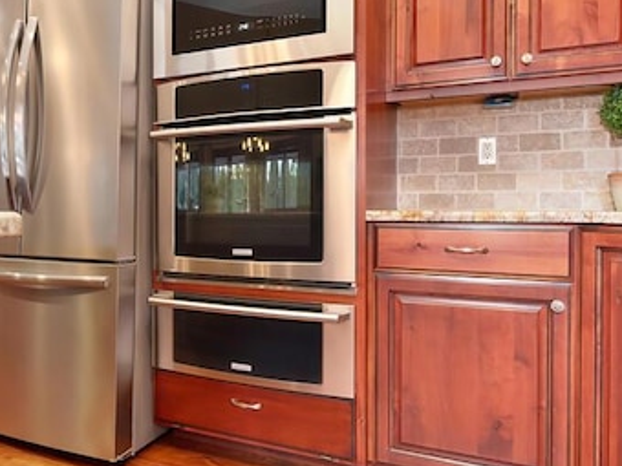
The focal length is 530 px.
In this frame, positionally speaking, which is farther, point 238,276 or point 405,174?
point 405,174

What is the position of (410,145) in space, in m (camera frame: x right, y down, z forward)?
(0.42, -0.38, 2.27)

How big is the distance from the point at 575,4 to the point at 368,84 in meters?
0.75

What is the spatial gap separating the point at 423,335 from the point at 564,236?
506 millimetres

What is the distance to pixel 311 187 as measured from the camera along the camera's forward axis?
1742 millimetres

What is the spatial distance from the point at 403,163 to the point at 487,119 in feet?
1.24

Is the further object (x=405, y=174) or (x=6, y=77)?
(x=405, y=174)

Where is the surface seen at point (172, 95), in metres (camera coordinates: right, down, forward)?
(-0.52, -0.51, 1.89)

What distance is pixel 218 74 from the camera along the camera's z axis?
72.6 inches

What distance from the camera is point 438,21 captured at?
192 cm

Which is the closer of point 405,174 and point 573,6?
point 573,6

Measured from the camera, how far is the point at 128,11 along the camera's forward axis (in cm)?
181

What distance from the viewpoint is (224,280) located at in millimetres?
1872

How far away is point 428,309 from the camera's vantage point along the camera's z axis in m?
1.69

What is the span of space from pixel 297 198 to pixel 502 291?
0.70 metres

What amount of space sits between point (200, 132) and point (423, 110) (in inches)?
38.2

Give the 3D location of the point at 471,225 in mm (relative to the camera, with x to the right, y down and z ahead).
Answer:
(482, -28, 1637)

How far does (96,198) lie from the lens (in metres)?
1.82

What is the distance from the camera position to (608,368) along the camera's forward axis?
59.0 inches

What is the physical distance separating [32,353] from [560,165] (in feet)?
7.00

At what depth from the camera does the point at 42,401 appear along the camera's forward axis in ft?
6.33
